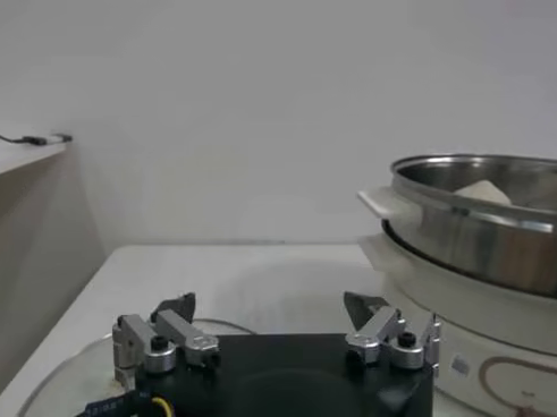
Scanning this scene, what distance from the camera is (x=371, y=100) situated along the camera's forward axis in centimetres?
70.5

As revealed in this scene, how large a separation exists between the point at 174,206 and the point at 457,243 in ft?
1.778

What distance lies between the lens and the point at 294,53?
667 mm

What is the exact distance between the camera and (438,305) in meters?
0.380

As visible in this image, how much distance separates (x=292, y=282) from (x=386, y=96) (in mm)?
383

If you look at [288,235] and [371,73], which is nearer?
[371,73]

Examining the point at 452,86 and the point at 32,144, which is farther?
the point at 452,86

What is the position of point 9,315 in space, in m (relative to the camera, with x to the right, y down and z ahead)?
(-0.600, 0.239, 0.781)

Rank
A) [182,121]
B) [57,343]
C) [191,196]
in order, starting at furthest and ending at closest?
[191,196]
[182,121]
[57,343]

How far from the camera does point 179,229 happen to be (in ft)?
2.481

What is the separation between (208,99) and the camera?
0.680 meters

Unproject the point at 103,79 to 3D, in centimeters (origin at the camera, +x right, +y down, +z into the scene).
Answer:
(-31.7, -23.3, 65.4)

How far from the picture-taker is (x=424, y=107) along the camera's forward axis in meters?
0.718

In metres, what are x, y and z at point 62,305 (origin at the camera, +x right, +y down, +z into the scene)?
(-0.475, 0.214, 0.783)

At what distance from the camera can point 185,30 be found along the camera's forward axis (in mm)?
639

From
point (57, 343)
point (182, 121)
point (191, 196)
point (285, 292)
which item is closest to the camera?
point (57, 343)

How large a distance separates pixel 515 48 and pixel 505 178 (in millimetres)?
312

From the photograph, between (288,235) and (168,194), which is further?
(288,235)

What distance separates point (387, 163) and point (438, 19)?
0.262m

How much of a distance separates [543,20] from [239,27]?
20.98 inches

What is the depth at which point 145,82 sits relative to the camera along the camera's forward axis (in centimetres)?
66.1

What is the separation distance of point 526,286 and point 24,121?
0.798 meters

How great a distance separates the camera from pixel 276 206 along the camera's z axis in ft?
2.486
